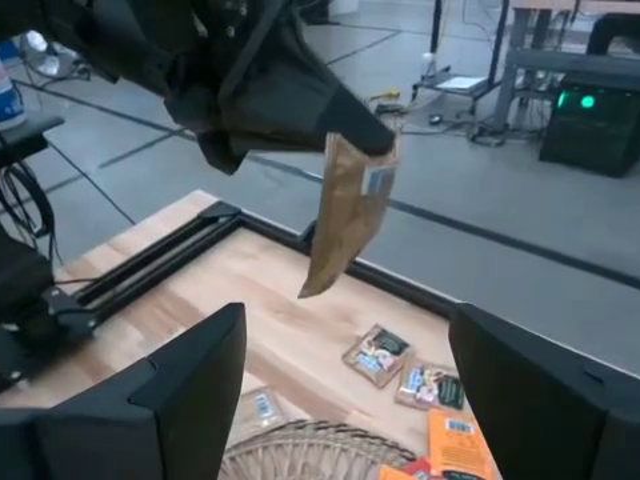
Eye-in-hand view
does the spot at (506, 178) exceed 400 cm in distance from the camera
No.
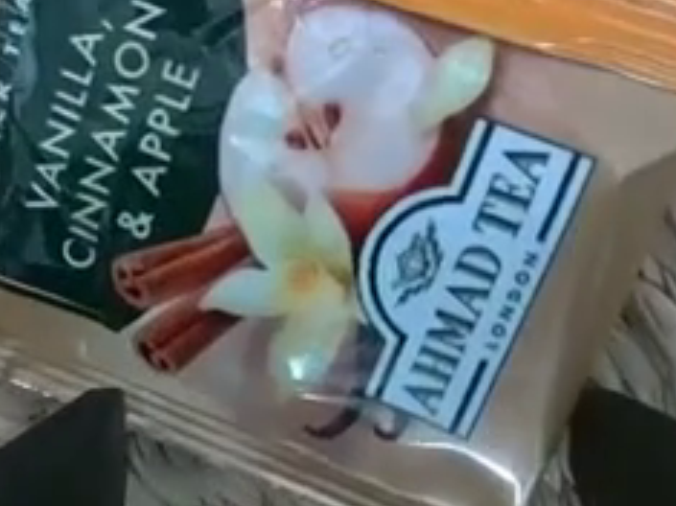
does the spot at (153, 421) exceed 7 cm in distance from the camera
Yes.
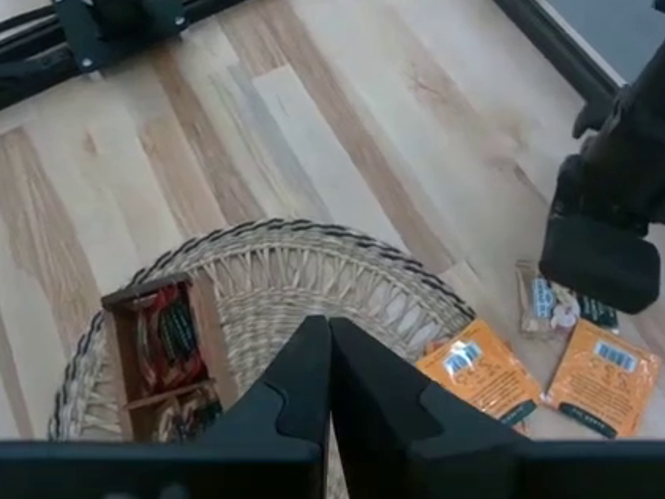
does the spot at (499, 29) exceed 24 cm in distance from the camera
Yes.
